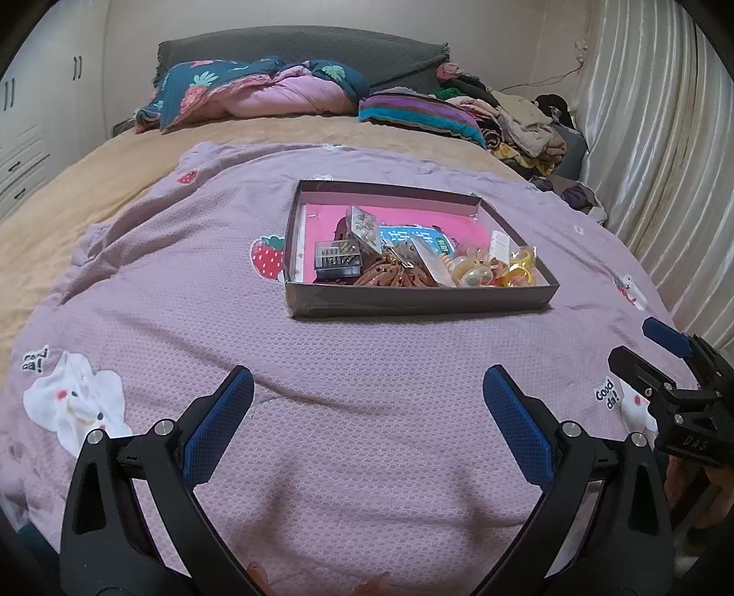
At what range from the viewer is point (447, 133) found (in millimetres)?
1099

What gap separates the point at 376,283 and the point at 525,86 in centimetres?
255.7

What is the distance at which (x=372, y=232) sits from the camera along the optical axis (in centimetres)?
28.1

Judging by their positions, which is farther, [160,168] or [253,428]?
[160,168]

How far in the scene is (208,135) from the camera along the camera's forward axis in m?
0.76

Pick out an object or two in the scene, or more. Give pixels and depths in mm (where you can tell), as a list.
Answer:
- small clear case [337, 259]
- tray [413, 305]: 248 mm
- quilt [321, 367]: 204 mm

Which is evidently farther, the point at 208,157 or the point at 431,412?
the point at 208,157

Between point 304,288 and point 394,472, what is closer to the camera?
point 394,472

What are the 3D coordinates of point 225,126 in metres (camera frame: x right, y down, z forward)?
(-0.557, -0.654, 0.871)

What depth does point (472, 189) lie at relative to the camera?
1.823 feet

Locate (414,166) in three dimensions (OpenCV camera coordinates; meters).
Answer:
(0.109, -0.288, 0.594)

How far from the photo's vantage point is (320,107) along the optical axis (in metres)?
1.09

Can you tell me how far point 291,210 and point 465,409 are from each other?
0.879 feet

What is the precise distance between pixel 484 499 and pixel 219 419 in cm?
17.2

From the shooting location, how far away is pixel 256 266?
277mm

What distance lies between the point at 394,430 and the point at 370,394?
33 mm

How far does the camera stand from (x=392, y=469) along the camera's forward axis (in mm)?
154

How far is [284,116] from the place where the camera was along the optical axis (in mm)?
1043
